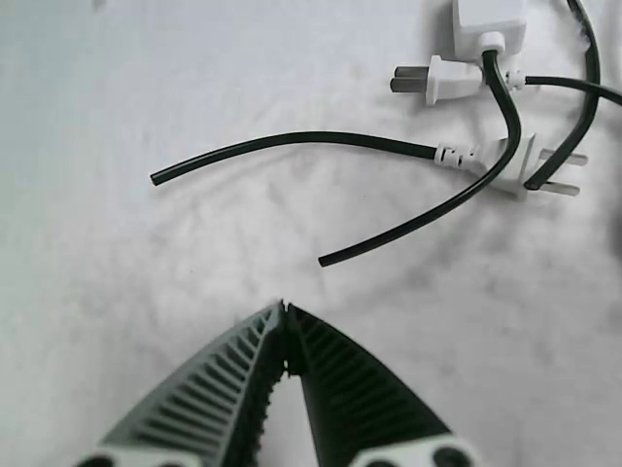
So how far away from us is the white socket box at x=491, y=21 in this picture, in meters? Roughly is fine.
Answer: The white socket box at x=491, y=21 sits about 0.16 meters away.
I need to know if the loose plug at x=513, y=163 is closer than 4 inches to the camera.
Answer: Nope.
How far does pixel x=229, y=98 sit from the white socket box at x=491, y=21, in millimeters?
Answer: Roughly 105 millimeters in a straight line.
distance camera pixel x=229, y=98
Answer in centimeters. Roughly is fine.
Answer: It's roughly 19 centimeters from the lens.
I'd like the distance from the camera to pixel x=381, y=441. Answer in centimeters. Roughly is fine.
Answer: It's roughly 8 centimeters from the lens.
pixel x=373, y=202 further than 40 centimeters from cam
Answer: Nope.
